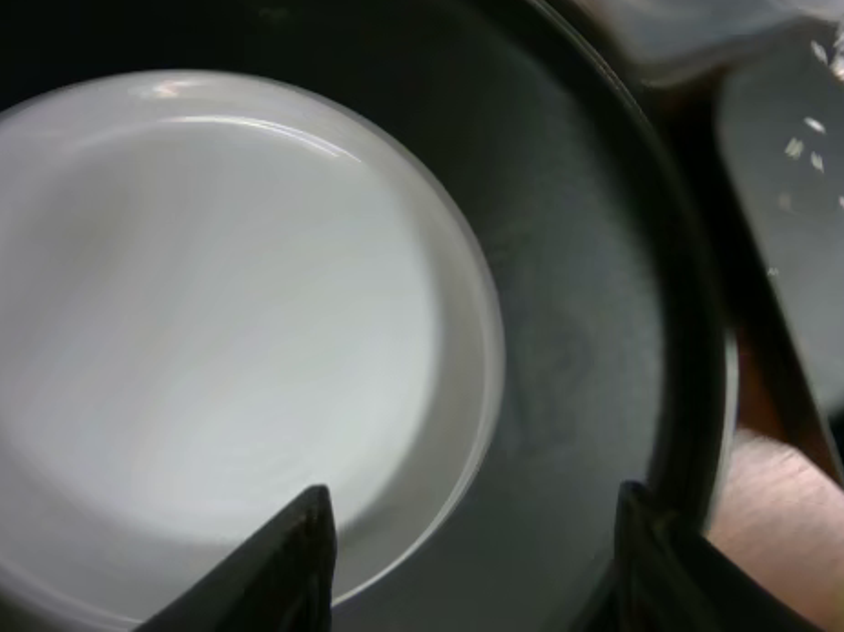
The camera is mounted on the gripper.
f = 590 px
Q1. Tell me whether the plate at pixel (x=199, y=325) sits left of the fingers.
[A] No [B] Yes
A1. B

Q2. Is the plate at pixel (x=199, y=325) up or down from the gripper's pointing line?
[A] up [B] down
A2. B

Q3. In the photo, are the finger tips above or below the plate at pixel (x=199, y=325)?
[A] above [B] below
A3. B

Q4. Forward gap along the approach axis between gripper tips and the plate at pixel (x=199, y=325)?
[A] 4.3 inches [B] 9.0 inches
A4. A

